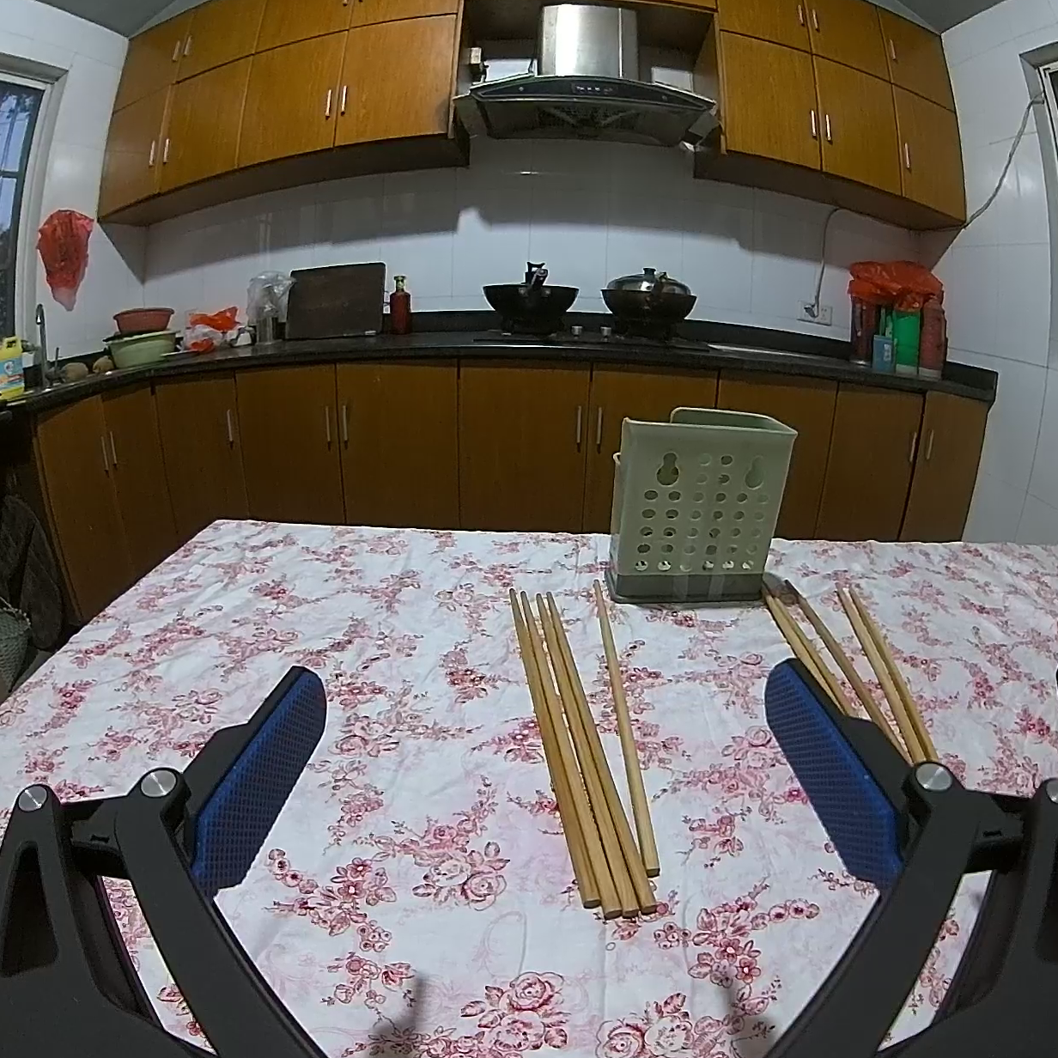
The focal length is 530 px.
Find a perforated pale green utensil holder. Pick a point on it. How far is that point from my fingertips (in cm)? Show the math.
Where the fingertips would meet: at (545, 653), depth ≈ 13.1 cm
Perforated pale green utensil holder: at (702, 479), depth ≈ 38.1 cm
Ahead = object depth - fingertip depth = 38.1 - 13.1 = 25.0 cm
Right of the fingertips ≈ 11.6 cm
Down from the fingertips ≈ -6.1 cm
Distance = √(ahead² + right² + down²) = √(25.0² + 11.6² + (-6.1)²) = 28.2 cm
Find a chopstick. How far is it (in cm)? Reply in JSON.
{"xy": [607, 638], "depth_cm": 36.4}
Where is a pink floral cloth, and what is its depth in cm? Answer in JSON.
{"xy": [407, 905], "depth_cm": 16.9}
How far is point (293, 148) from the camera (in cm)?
139.2
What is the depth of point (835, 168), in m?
1.40
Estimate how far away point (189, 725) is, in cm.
24.5
